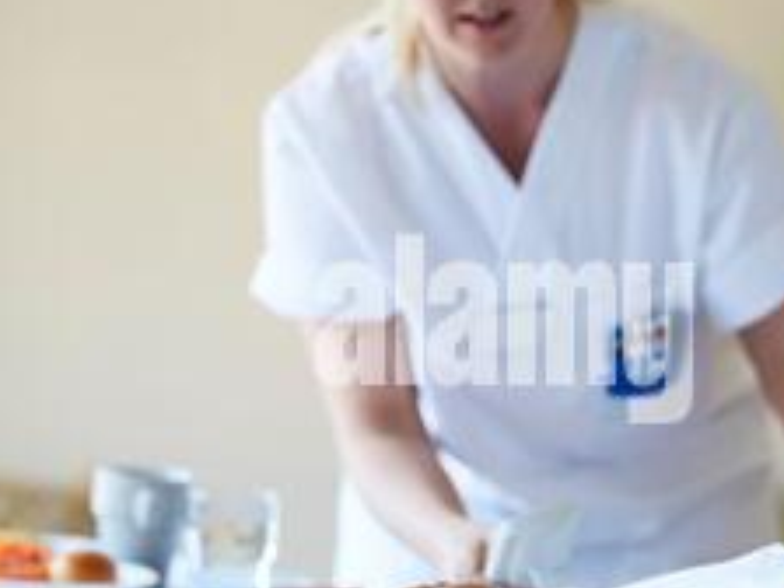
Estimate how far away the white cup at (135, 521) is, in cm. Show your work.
Edge pixels: (162, 468), (162, 580)
Physical span: about 11.5 cm
Span in the image = 580 - 468 = 112 px
Focal length: about 1910 px
Depth = focal length * physical span / span in the image = 1910 * 11.5 / 112 = 196.1 cm
